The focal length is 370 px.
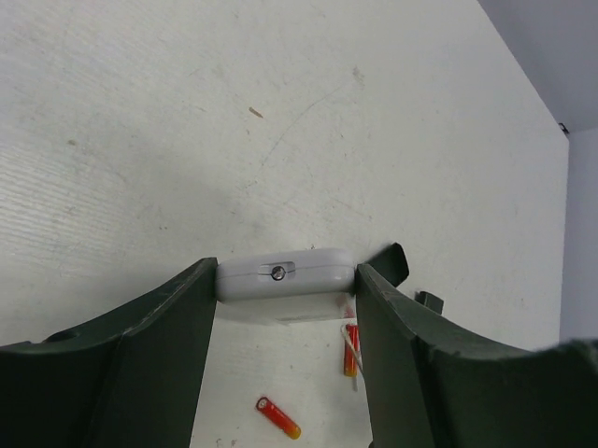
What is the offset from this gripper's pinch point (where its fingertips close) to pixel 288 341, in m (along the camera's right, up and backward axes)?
(-0.002, -0.068, -0.128)

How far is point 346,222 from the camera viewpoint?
0.33 meters

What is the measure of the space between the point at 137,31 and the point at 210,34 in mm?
50

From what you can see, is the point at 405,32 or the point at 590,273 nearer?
the point at 405,32

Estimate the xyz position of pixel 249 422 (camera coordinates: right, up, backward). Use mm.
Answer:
(-33, -135, -253)

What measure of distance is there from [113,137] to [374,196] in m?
0.23

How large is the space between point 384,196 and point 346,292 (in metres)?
0.24

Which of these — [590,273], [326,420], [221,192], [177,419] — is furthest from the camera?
[590,273]

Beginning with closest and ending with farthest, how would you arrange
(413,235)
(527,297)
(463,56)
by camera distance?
(413,235) < (463,56) < (527,297)

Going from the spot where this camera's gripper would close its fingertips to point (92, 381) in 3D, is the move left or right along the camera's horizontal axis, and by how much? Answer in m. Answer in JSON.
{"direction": "left", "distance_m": 0.029}

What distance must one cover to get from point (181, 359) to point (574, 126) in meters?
0.95

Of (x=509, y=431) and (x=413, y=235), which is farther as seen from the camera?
(x=413, y=235)

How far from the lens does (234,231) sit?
0.832 feet

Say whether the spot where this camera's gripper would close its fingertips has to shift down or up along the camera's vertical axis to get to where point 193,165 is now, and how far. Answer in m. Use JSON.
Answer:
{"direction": "up", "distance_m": 0.058}

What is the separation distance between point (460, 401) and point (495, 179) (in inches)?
21.66

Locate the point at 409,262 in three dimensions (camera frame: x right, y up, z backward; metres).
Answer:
(0.117, -0.036, -0.382)

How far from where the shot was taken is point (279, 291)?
0.14 meters

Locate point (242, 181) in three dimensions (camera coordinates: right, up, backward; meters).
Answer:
(-0.038, 0.033, -0.260)

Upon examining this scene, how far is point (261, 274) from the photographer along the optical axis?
0.14 meters

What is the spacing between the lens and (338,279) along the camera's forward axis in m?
0.14

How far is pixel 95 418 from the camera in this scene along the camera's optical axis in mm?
65

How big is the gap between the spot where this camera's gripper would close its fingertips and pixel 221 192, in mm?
117

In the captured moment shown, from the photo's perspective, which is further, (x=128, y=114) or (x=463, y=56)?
(x=463, y=56)

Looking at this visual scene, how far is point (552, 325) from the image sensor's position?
65.0 centimetres

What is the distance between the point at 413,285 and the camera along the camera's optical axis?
0.38 meters

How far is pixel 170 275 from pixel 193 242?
26 millimetres

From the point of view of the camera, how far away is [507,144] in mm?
561
